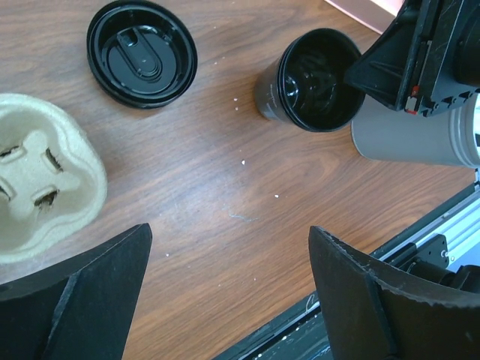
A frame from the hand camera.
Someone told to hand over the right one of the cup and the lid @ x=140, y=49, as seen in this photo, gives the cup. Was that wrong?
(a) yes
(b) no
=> (b)
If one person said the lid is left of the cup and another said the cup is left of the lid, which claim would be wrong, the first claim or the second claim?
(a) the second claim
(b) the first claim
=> (a)
